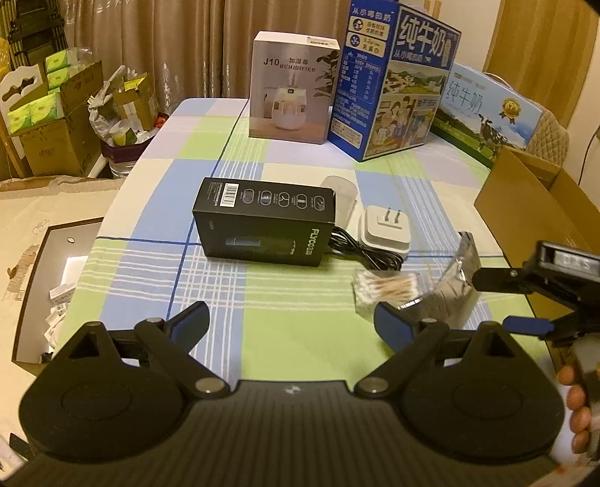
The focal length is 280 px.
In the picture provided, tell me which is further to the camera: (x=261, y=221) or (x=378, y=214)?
(x=378, y=214)

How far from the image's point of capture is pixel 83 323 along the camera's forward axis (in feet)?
0.702

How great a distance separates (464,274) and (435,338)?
0.601 ft

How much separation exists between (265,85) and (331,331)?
1.233ft

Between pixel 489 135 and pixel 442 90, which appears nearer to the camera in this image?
pixel 442 90

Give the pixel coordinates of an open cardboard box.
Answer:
[533,209]

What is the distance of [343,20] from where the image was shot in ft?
3.481

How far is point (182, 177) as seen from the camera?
382 millimetres

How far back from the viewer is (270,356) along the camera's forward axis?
0.747 feet

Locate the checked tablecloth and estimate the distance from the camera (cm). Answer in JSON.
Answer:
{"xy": [285, 337], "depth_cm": 24.2}

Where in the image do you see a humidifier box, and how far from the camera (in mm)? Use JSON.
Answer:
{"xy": [293, 88], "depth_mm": 406}

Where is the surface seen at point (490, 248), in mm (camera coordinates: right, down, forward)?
(306, 17, 355)

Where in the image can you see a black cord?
[359, 250]

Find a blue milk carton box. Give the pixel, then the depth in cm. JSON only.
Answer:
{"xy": [393, 82], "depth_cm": 36.6}

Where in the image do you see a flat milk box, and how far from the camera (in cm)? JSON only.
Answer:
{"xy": [488, 112], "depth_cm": 47.9}

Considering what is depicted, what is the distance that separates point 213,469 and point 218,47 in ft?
5.006

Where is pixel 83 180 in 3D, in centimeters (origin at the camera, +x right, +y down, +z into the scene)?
(-73.6, -20.1, 76.8)

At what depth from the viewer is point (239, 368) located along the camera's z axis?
0.216 meters

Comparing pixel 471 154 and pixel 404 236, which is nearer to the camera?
pixel 404 236

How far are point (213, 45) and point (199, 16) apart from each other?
0.196 metres

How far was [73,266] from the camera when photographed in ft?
1.738

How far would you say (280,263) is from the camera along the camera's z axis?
0.300 meters

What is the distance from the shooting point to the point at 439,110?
57.5 cm
